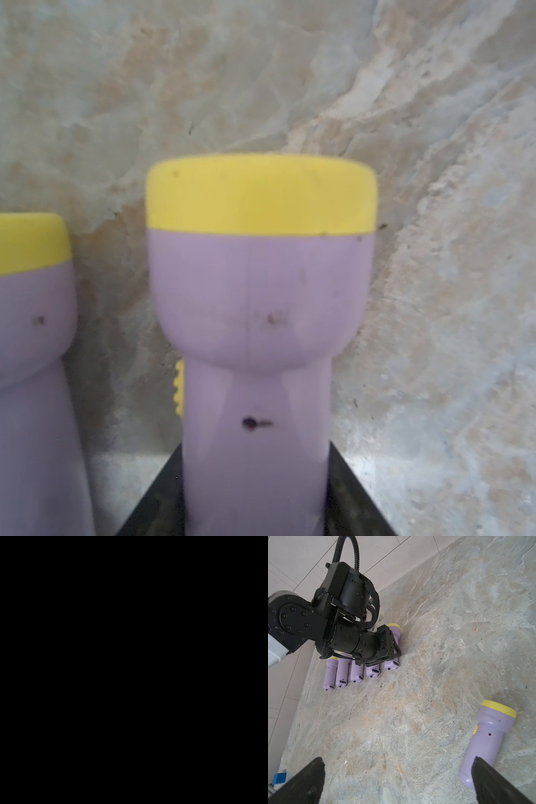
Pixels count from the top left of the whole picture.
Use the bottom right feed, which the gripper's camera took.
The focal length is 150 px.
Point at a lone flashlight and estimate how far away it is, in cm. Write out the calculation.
Location: (487, 737)
Edges: (465, 784), (502, 704)
Span in pixels = √((502 - 465)² + (784 - 704)²) = 88 px
Physical span ≈ 12.2 cm
Depth = focal length · physical span / span in pixels = 150 · 12.2 / 88 = 20.8 cm
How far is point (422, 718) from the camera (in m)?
0.322
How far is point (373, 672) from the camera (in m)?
0.425
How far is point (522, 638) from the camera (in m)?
0.262
